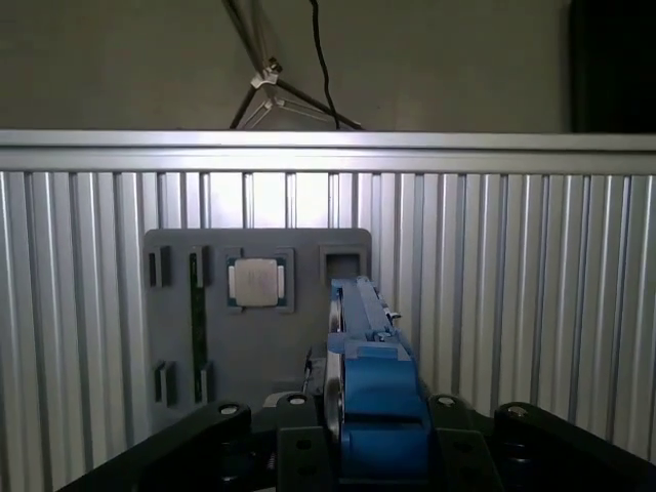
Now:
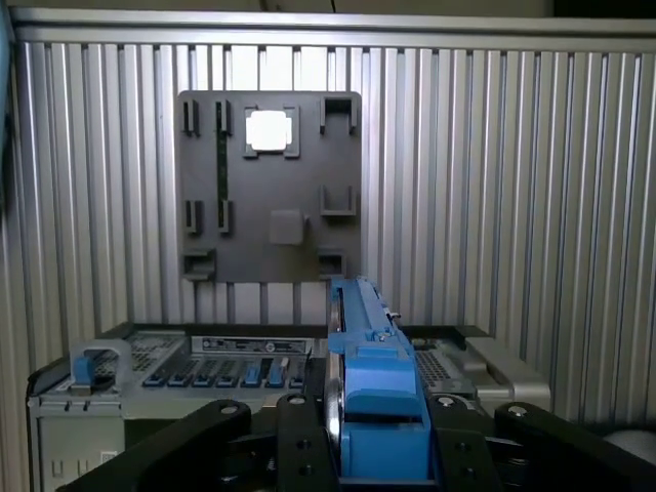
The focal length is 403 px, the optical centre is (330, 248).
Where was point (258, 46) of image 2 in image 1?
[243, 172]
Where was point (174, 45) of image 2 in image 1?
[140, 172]
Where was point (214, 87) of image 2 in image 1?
[189, 224]
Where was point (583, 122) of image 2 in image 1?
[645, 258]
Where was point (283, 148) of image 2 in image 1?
[275, 303]
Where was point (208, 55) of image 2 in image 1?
[181, 185]
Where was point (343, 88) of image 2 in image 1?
[349, 224]
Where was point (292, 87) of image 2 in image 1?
[286, 223]
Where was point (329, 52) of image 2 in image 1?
[331, 177]
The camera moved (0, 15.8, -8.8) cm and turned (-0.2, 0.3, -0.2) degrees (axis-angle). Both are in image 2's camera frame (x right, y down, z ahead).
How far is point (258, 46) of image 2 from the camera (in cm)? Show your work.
Same point in image 1: (243, 172)
Lens distortion: small
Corrected for the turn = (243, 172) rotated by (0.2, -0.3, 0.2) degrees = (241, 170)
Parallax in y = 170 - 46 = 124 px
Pixels from centre = 170 - 248 = -78 px
Depth = (focal length × move down - pixels from centre × move ahead) / parallax = (403 × 15.8 - (-78) × (-8.8)) / 124 = (6367.4 - 686.4) / 124 = 5681 / 124 = 45.8 cm
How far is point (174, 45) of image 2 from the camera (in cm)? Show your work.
Same point in image 1: (140, 172)
Lens distortion: small
Corrected for the turn = (140, 172) rotated by (0.2, -0.3, 0.2) degrees = (138, 170)
Parallax in y = 170 - 45 = 125 px
Pixels from centre = 170 - 248 = -78 px
Depth = (focal length × move down - pixels from centre × move ahead) / parallax = (403 × 15.8 - (-78) × (-8.8)) / 125 = (6367.4 - 686.4) / 125 = 5681 / 125 = 45.4 cm
